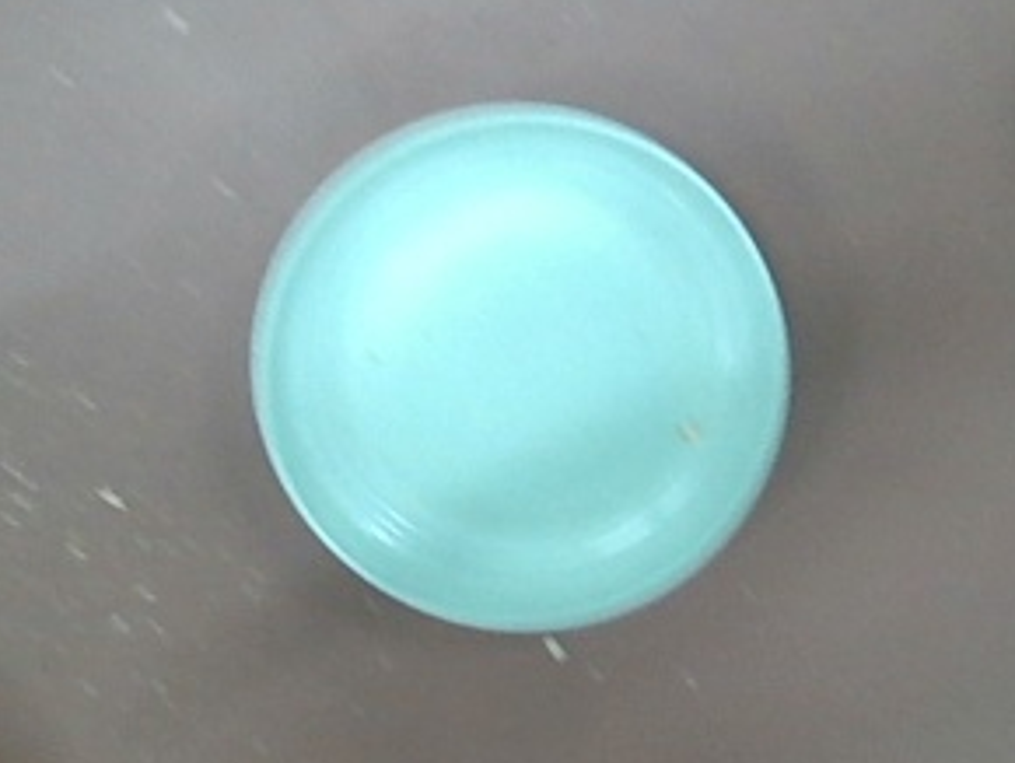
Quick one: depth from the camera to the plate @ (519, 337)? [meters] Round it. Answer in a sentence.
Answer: From where the picture was taken, the plate @ (519, 337) is about 0.52 m away.
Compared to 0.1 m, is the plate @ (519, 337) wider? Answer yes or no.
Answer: Yes.
